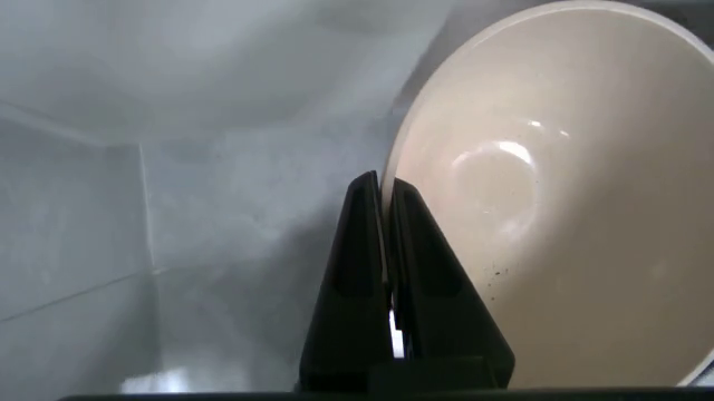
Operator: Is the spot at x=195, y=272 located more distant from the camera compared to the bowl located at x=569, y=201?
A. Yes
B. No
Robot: A.
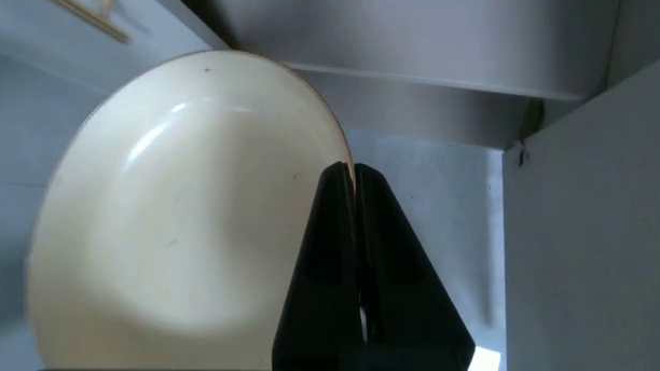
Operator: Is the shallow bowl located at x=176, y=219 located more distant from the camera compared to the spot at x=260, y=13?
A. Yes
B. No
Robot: B.
